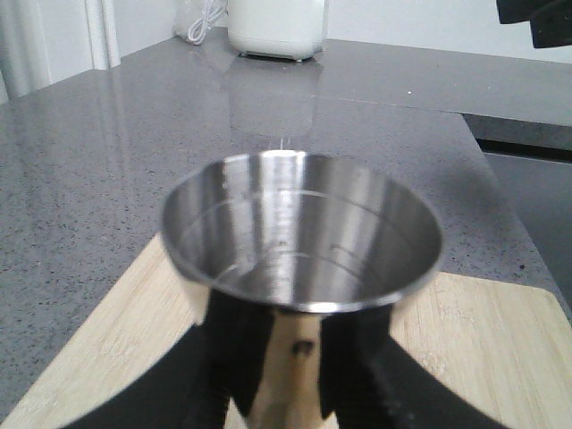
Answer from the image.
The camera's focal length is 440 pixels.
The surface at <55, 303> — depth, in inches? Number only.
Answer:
11.0
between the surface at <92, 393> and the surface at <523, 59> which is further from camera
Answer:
surface at <523, 59>
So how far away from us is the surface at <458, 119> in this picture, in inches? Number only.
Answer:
27.2
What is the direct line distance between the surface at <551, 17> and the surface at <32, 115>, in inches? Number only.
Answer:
22.0
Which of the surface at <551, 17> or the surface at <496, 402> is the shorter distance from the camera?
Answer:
surface at <496, 402>
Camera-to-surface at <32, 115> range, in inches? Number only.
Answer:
22.0
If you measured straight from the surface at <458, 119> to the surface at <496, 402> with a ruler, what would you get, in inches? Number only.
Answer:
21.5
